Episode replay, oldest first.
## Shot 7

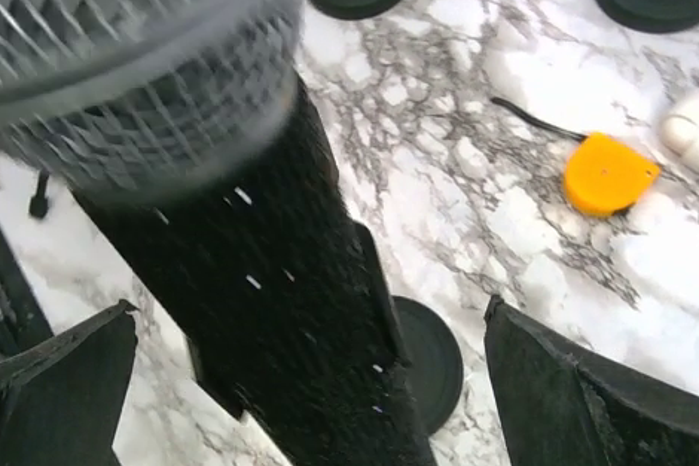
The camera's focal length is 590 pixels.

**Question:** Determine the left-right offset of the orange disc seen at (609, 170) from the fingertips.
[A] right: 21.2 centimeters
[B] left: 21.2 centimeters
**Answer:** [A] right: 21.2 centimeters

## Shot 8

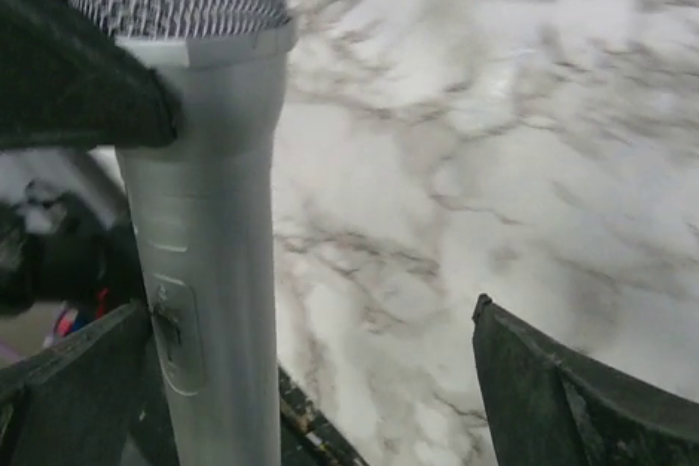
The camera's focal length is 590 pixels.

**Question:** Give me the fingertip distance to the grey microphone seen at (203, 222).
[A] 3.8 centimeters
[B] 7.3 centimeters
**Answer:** [A] 3.8 centimeters

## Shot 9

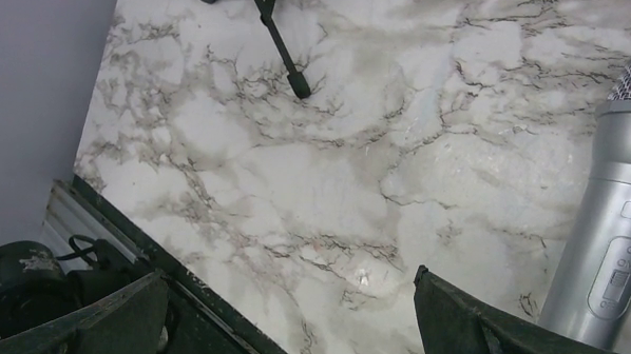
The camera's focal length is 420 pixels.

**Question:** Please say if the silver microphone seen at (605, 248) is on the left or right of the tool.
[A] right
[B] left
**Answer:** [A] right

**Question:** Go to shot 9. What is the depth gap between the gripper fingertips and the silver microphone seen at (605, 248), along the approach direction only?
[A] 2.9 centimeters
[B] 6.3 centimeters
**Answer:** [A] 2.9 centimeters

